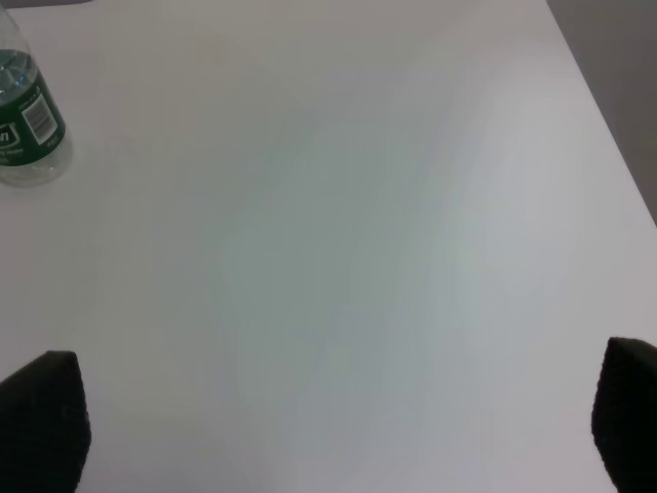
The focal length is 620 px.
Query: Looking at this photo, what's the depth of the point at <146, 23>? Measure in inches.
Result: That's 22.4 inches.
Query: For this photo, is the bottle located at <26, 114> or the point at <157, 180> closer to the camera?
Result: The bottle located at <26, 114> is closest.
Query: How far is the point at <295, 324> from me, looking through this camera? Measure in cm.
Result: I'd estimate 38.4 centimeters.
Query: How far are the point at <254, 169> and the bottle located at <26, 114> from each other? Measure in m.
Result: I get 0.154 meters.
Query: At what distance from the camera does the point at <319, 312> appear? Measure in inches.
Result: 15.3 inches, roughly.
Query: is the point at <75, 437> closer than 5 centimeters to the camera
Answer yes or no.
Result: no
